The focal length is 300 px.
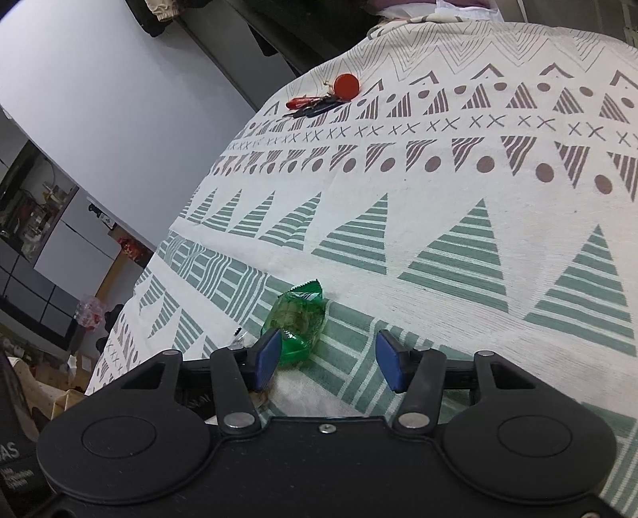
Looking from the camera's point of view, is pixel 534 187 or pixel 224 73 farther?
pixel 224 73

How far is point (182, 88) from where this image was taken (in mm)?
1175

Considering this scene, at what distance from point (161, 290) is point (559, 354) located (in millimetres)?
469

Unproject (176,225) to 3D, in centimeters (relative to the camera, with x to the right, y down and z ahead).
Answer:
(-27.4, -6.6, 48.9)

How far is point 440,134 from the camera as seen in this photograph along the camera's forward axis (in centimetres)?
23.9

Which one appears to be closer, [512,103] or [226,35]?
[512,103]

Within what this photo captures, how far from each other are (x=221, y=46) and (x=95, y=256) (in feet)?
6.348

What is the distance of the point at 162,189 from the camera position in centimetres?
125.1

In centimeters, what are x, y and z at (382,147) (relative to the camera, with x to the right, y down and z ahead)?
(5.4, -11.3, 27.5)

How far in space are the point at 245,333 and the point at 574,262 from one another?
24.9cm

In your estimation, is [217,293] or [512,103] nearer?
[512,103]

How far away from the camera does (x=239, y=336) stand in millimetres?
247

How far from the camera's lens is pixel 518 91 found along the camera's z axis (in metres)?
0.207

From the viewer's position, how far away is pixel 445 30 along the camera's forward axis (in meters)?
0.314

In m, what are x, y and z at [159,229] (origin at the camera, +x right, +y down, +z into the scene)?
(-0.821, -0.161, 1.285)

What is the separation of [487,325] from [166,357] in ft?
0.476

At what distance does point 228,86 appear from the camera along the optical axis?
4.417ft

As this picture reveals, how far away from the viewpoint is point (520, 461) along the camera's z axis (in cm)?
3.7

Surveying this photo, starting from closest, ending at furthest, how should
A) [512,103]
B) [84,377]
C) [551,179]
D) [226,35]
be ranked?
1. [551,179]
2. [512,103]
3. [226,35]
4. [84,377]

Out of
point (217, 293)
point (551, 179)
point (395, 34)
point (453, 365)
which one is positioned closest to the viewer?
point (453, 365)

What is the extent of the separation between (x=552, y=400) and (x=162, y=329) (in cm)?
39.8

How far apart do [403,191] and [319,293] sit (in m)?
0.106

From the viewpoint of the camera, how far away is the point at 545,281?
129 millimetres
